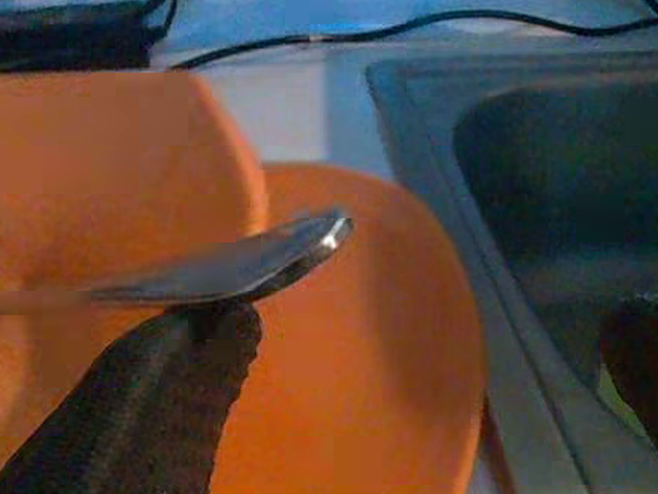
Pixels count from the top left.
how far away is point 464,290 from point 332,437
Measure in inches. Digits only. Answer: 2.6
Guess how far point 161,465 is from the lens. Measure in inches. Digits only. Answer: 2.8
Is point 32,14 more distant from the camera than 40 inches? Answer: no
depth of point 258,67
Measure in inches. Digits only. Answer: 16.3
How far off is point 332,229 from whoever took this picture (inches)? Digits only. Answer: 3.7
